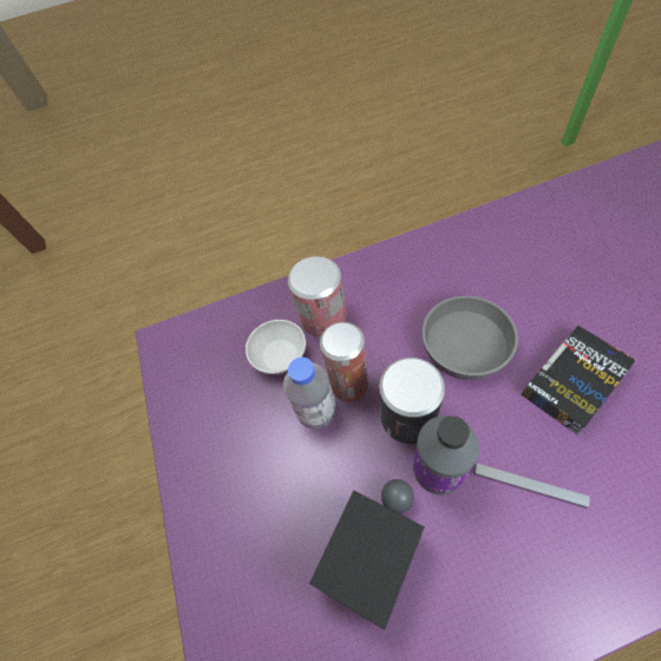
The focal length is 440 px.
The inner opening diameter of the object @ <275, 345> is 9 cm.
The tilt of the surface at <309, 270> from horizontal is 0°.
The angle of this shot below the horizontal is 58°.
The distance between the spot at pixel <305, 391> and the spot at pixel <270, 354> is 17 cm.
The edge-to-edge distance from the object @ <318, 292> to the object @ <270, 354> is 1 cm.
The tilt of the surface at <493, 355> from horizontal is 0°.
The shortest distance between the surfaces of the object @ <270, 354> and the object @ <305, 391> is 3 cm.
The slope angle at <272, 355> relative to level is 0°.
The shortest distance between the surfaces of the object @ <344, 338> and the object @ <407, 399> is 3 cm.
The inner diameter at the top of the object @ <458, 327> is 12 cm.
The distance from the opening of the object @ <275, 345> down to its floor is 3 cm.
